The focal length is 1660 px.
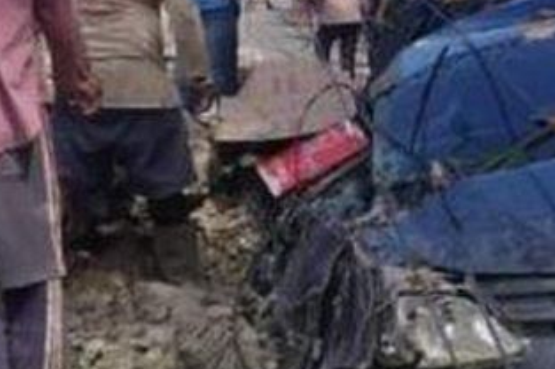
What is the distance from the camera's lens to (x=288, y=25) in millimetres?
23398

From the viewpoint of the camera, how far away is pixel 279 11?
27.0 meters

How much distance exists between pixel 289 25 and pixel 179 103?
1748 cm

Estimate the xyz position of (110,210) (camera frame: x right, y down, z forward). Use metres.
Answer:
(-0.63, 0.10, 6.38)

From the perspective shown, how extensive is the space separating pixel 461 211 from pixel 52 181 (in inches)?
50.2

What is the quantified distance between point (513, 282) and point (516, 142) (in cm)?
103

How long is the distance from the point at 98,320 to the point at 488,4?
9.12ft

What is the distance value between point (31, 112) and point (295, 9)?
2197 cm

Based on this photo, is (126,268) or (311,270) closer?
(311,270)

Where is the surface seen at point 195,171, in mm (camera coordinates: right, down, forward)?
(-331, -54, 6781)

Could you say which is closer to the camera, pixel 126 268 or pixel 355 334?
pixel 355 334

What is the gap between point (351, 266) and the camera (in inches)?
192

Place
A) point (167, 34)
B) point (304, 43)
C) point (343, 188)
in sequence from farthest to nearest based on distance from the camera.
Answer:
point (304, 43), point (167, 34), point (343, 188)

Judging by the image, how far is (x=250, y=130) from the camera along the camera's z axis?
7.75 metres

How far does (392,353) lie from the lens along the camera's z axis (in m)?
4.47

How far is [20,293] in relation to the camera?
4.33 meters

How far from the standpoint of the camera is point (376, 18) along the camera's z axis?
15.9 meters

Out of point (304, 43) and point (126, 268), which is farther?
point (304, 43)

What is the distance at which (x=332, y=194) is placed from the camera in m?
5.88

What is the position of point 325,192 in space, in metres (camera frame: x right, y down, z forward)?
(0.17, 0.03, 5.98)

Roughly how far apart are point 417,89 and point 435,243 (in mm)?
1488

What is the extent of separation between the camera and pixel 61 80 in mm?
4478

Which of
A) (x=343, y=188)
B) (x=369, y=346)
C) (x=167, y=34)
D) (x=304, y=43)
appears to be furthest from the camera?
(x=304, y=43)
